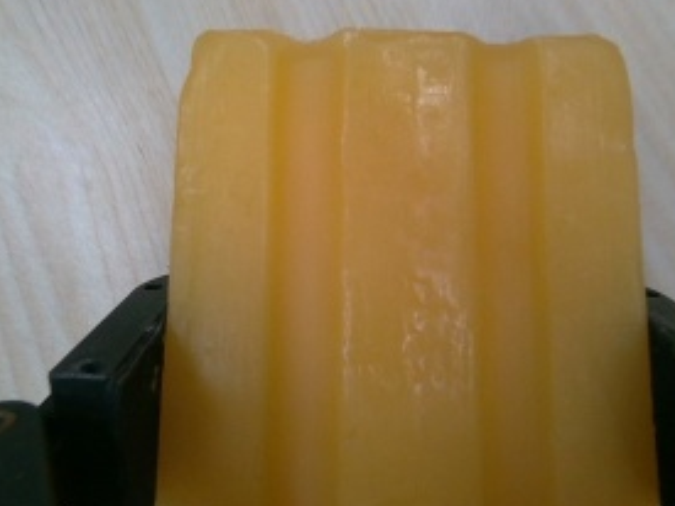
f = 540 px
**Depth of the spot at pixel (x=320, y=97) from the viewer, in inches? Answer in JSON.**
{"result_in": 3.2}

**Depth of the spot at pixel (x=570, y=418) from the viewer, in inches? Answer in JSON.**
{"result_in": 2.8}

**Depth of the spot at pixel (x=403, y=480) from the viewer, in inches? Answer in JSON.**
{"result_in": 2.7}

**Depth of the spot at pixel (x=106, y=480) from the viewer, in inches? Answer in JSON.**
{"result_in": 2.6}

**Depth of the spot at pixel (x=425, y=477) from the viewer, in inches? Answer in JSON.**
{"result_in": 2.7}

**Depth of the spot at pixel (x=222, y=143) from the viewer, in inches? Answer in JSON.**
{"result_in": 3.1}

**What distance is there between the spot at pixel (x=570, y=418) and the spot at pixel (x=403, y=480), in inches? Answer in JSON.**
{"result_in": 1.0}

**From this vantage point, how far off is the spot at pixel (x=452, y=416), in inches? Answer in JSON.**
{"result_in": 2.8}

